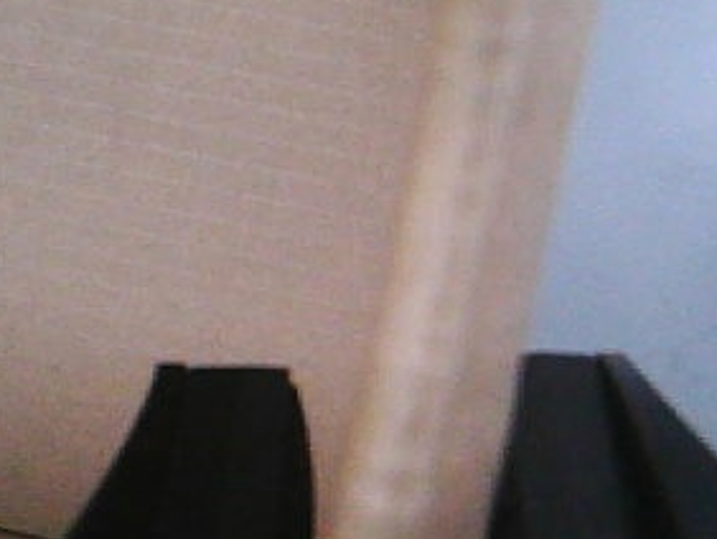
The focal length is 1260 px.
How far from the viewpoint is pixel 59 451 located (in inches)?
12.74

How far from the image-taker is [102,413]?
0.320 m

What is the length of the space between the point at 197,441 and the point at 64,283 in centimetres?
21.8

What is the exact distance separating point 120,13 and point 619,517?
0.231 metres

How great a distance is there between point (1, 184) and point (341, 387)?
9.8 centimetres

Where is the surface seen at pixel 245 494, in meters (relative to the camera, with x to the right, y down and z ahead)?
(-0.008, 0.017, 0.098)

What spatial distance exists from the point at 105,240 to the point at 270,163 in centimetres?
4.6

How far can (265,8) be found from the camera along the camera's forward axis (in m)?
0.291

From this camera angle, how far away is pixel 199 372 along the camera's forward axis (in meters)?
0.115

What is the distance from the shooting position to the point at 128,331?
314 mm

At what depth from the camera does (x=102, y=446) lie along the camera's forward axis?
32.1 cm

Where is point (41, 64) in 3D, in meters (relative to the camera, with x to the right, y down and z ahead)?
(-0.077, -0.050, 0.304)

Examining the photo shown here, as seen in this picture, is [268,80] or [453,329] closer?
[453,329]

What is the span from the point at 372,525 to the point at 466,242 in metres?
0.019

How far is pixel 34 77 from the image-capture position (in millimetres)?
305

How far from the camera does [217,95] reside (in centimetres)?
29.6

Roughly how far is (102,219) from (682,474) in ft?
0.769

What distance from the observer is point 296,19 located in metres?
0.291

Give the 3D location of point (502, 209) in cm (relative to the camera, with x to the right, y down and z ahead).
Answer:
(0.8, -0.3, 6.9)
